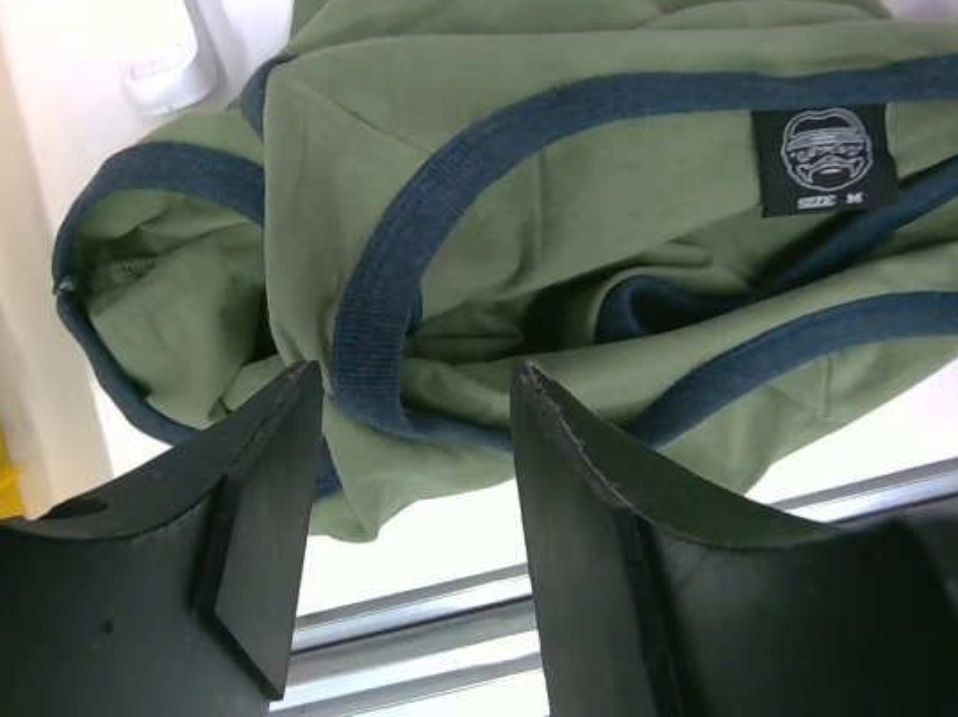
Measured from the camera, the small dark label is twenty-one centimetres away.
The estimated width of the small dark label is four centimetres.
